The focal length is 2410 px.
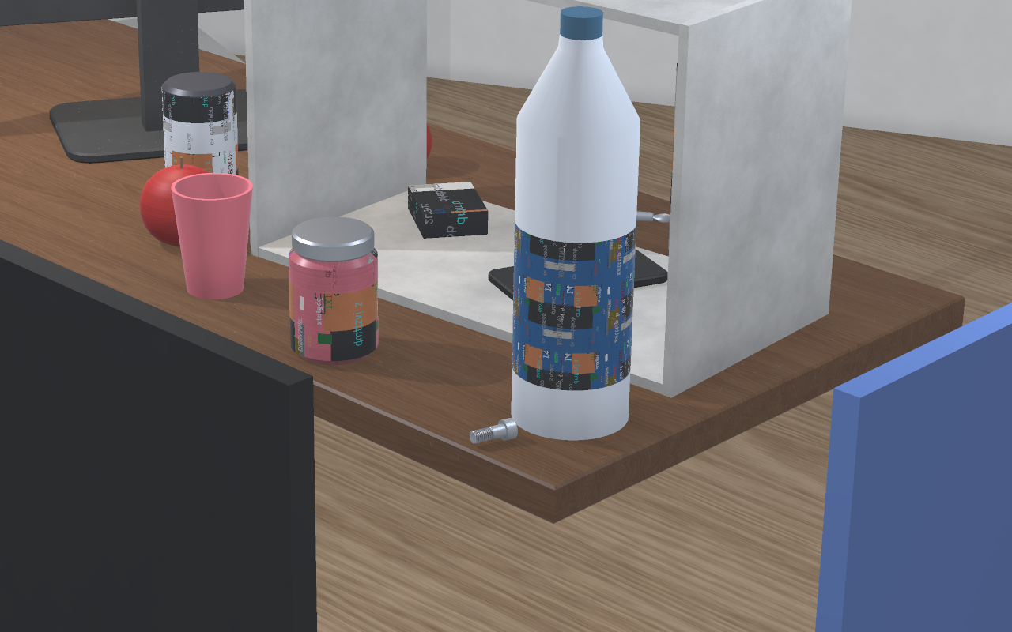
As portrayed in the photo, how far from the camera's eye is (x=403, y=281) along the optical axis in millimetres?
2024

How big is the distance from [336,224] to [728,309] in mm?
312

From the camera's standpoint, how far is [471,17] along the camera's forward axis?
472.2 centimetres

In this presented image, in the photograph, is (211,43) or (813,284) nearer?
(813,284)

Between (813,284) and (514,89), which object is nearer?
(813,284)

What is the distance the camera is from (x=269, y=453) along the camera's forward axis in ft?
4.88

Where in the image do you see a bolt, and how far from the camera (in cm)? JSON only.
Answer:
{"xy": [496, 431], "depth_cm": 175.3}

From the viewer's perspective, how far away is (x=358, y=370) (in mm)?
1874

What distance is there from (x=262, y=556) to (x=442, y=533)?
1.50m

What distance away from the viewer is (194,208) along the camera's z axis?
1964 mm

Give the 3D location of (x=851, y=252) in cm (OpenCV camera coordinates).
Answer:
(56.5, -10.4, 394.4)

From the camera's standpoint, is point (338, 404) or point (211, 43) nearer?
point (338, 404)

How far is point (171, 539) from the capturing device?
5.209ft

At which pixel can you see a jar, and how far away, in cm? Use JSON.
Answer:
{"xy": [333, 291], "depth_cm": 185.2}

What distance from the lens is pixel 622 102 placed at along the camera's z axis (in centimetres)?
169.4

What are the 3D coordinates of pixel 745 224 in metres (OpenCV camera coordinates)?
(0.185, -0.070, 1.856)

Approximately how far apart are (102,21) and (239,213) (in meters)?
0.87

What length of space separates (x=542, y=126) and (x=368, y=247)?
234 millimetres

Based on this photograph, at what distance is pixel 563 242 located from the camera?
1706 mm
